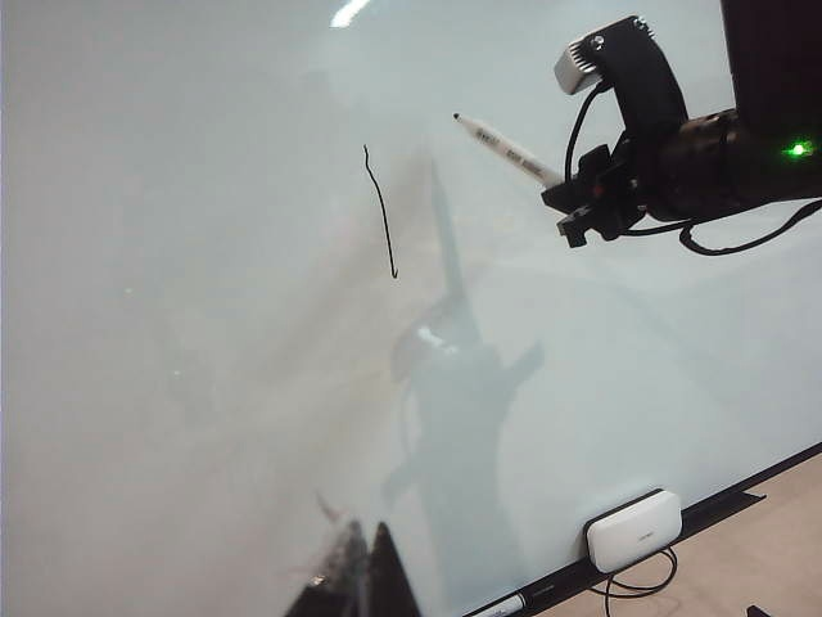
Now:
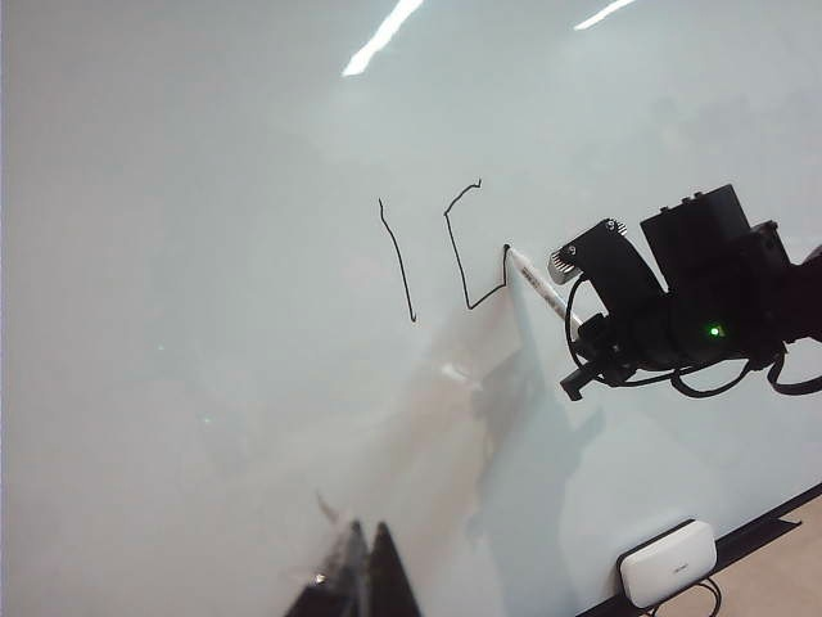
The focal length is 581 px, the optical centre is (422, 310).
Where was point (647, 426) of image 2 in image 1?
[623, 395]
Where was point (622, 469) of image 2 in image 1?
[595, 437]
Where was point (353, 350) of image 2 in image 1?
[330, 305]
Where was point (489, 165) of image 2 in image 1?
[481, 118]
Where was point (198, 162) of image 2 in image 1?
[169, 94]
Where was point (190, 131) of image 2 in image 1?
[162, 59]
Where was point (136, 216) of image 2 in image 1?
[100, 149]
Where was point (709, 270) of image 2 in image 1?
moved
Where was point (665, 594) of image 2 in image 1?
[630, 560]
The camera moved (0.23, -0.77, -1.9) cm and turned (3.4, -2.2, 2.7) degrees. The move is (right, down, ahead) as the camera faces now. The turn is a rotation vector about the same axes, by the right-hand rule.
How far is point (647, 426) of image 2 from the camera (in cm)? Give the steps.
In image 1: (623, 395)
Lens distortion: small
With the camera's turn undone = (623, 395) rotated by (-3.4, 2.2, -2.7) degrees = (655, 422)
Parallax in x = 655 - 647 = 8 px, too small to triangulate
Estimated depth ≈ 68.4 cm
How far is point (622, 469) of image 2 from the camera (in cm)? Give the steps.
In image 1: (595, 437)
Lens distortion: small
With the camera's turn undone = (595, 437) rotated by (-3.4, 2.2, -2.7) degrees = (629, 466)
Parallax in x = 629 - 622 = 7 px, too small to triangulate
Estimated depth ≈ 67.7 cm
